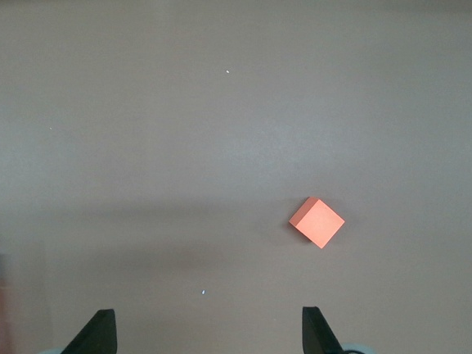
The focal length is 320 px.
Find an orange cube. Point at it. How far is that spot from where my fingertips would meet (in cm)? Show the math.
Where the fingertips would meet: at (209, 313), depth ~ 16.4 cm
Orange cube: at (314, 220), depth ~ 52.6 cm
Ahead = object depth - fingertip depth = 52.6 - 16.4 = 36.2 cm
Right of the fingertips ~ 15.1 cm
Down from the fingertips ~ -2.2 cm
Total distance = sqrt(ahead**2 + right**2 + down**2) = sqrt(36.2**2 + 15.1**2 + (-2.2)**2) = 39.3 cm
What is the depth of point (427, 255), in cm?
59.0
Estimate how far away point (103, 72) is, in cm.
56.5
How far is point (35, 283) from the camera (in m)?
0.594
